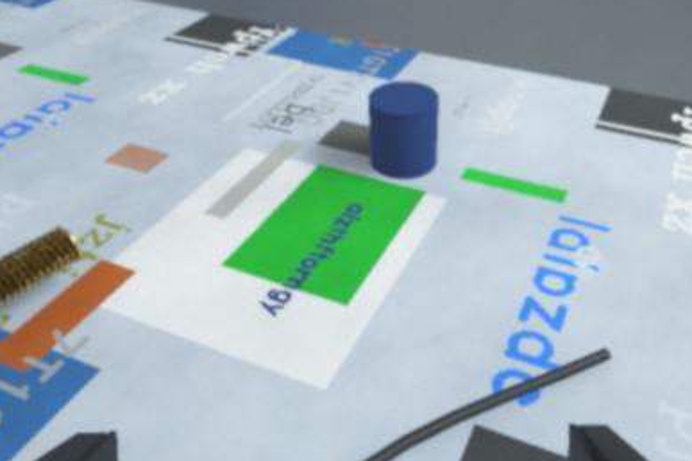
L/R offset from the fingertips to pixel (329, 436): 1 centimetre to the left
nearer jaws pixel (92, 315) vs the cylinder at (403, 129): pixel (92, 315)
pixel (329, 436) ahead of fingertips along the gripper's pointing direction: 6 centimetres
